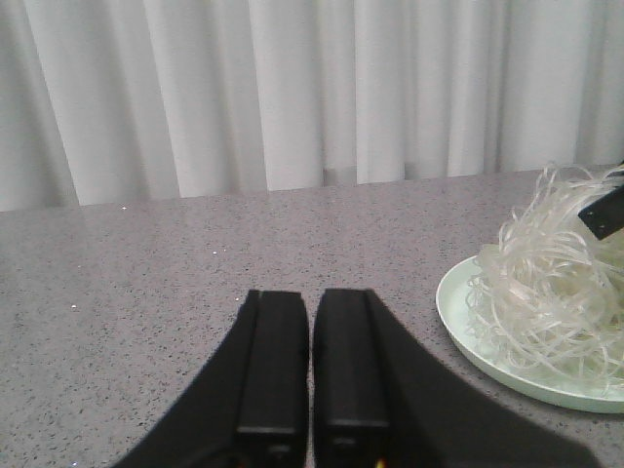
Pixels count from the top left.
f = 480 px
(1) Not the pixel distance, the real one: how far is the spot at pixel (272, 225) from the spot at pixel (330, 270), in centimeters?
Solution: 13.9 cm.
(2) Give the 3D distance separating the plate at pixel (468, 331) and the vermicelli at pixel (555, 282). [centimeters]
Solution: 8.1 cm.
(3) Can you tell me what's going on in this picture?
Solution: Two dark gripper fingers reach over a speckled grey surface, with a pale green plate of thin, translucent noodle-like strands on the right and white, curtain-like folds behind.
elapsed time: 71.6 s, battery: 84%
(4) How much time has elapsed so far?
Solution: The elapsed time is 71.6 s.
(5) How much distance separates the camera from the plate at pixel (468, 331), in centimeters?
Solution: 37.0 cm.
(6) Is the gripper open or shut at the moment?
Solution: It looks almost completely closed, with just a thin gap between the fingers.
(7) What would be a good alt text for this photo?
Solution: Pale strands piled on a light green plate beside a black gripper on a speckled tabletop.
